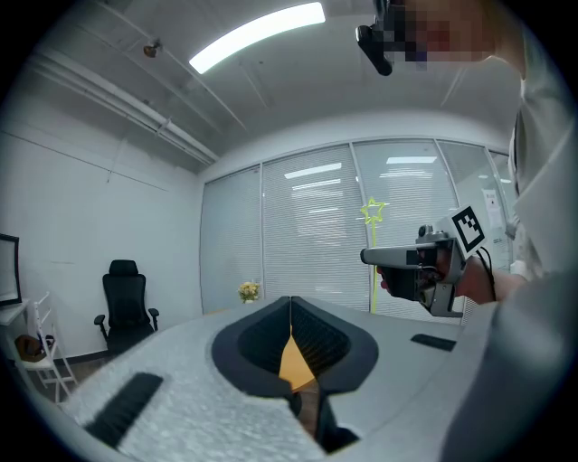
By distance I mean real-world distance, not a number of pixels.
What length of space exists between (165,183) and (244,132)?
4.785 ft

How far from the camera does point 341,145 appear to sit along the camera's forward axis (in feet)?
4.383

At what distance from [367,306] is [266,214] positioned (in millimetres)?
1411

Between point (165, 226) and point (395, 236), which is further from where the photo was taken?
point (165, 226)

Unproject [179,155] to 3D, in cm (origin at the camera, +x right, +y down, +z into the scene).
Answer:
(-183.6, -127.8, 175.2)

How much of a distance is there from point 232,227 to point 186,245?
89.2 centimetres

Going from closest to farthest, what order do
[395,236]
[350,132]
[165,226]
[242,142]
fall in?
[395,236] < [350,132] < [165,226] < [242,142]

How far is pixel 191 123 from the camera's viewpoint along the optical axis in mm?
1675

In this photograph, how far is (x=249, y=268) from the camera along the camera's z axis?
1533 millimetres

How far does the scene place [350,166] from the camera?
1293 millimetres

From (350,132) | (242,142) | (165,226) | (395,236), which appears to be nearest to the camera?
(395,236)

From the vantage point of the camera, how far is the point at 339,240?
4.109 feet

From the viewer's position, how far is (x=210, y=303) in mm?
1687

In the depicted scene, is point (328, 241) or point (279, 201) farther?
point (279, 201)

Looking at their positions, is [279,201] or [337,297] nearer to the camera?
[337,297]

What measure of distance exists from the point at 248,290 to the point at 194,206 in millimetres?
1990

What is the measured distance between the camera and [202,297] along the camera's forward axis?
1755 mm

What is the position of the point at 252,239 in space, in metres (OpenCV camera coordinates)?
(-0.423, 0.096, 1.563)

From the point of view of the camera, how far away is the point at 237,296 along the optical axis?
1544mm

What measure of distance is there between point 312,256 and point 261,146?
1599mm

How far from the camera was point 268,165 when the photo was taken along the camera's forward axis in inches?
64.10

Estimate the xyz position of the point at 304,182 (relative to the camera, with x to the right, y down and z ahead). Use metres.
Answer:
(0.168, -0.537, 1.442)

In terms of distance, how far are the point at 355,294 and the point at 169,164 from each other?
9.874ft
